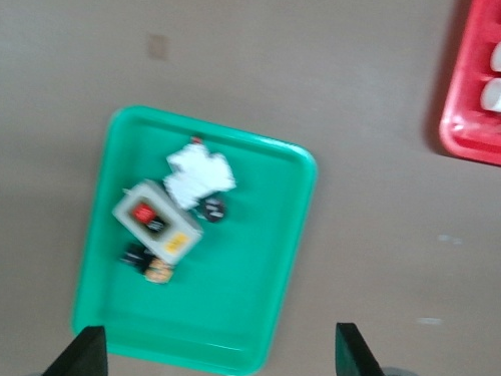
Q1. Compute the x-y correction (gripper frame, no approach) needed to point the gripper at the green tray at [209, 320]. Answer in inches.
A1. 1.7 in left, 6.4 in down.

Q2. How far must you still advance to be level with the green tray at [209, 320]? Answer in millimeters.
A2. 372 mm.

